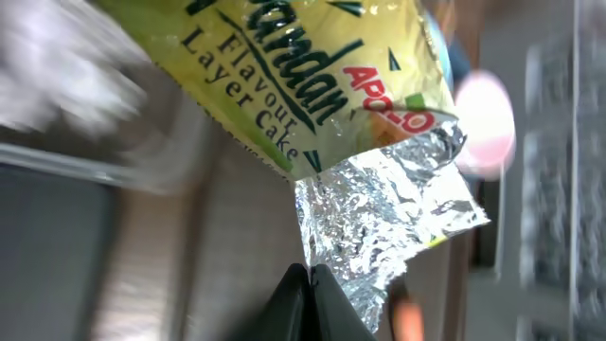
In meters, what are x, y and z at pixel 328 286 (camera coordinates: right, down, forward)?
(0.006, 0.028, 0.075)

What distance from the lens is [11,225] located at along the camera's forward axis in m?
0.19

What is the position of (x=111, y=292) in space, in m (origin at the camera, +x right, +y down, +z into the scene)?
(-0.132, 0.083, 0.208)

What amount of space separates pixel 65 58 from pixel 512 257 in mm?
434

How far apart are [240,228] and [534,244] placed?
0.30 metres

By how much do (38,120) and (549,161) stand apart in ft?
1.44

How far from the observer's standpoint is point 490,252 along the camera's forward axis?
1.150ft

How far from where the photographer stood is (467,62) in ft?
1.00

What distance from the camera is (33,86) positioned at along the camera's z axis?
0.621 ft

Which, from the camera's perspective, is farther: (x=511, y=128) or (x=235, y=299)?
(x=511, y=128)

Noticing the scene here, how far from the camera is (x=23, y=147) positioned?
189 millimetres

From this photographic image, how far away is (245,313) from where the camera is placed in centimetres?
24.6

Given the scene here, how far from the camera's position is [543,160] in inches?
12.58

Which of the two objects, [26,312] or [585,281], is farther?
[585,281]

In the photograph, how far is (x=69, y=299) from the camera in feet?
0.65

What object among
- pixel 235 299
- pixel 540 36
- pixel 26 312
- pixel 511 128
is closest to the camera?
pixel 26 312

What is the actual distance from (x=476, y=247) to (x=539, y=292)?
0.08 m

